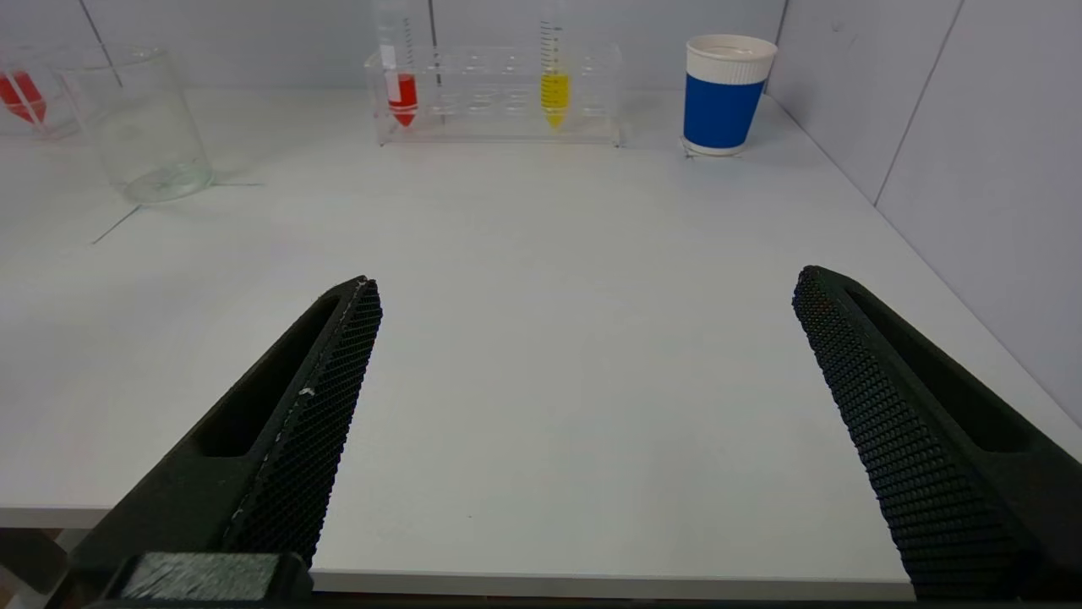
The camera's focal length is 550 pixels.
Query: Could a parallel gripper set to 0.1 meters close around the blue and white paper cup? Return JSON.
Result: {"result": true}
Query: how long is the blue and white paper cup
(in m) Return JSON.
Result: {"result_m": 0.109}
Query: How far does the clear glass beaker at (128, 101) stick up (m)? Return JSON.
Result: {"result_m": 0.105}
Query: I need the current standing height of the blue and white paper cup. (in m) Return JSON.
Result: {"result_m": 0.091}
